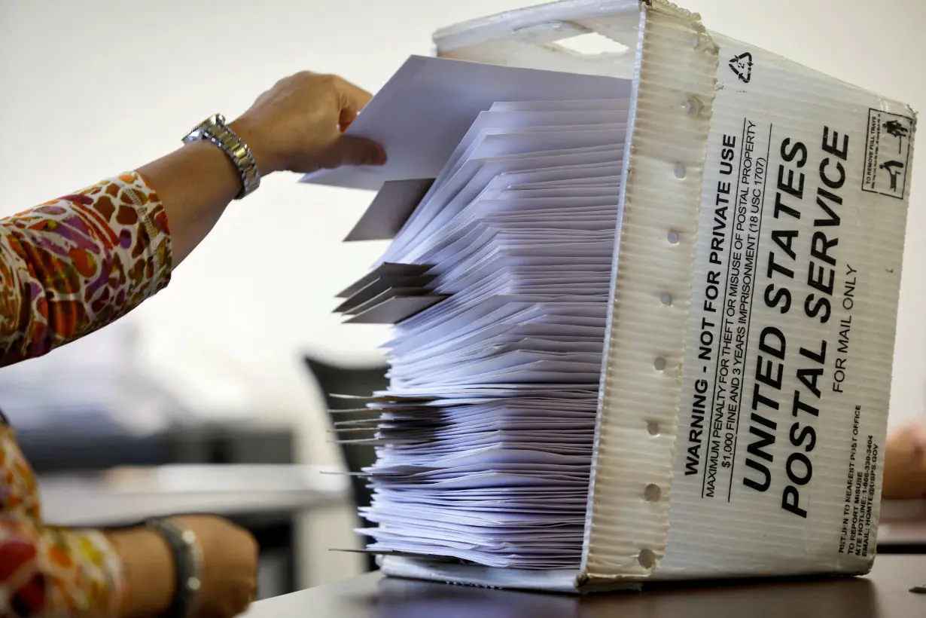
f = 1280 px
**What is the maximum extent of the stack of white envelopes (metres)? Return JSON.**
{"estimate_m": 0.372}

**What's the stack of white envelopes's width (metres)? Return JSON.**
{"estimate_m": 0.199}

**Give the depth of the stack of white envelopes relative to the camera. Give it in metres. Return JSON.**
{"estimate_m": 0.982}

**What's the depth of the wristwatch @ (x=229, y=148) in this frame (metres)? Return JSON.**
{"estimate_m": 1.033}

